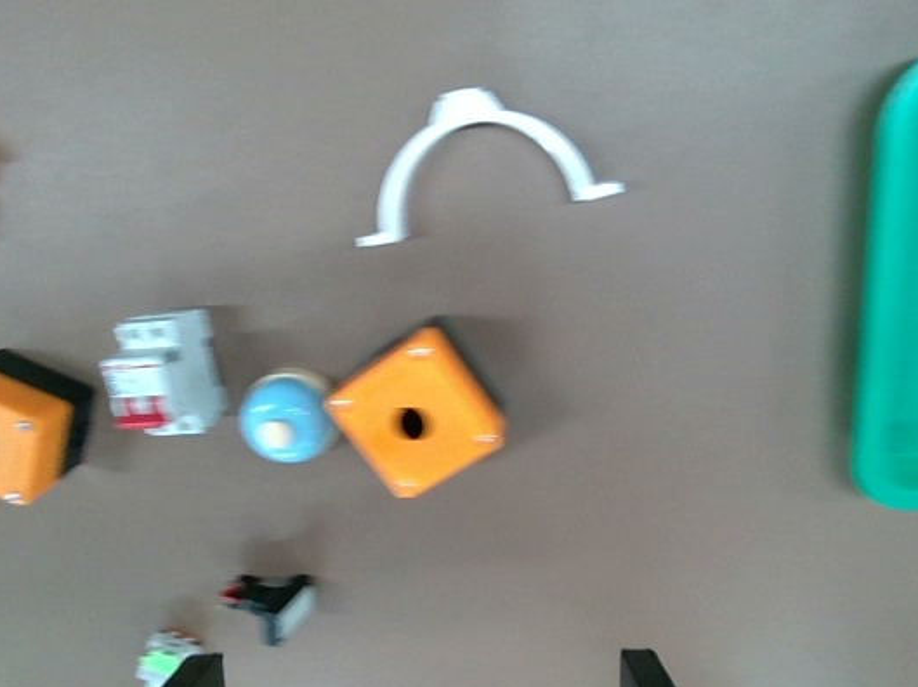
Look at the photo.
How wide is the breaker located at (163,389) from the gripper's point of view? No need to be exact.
Roughly 7 centimetres
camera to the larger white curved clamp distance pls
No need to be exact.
Roughly 38 centimetres
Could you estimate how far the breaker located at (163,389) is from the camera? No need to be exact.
Roughly 41 centimetres
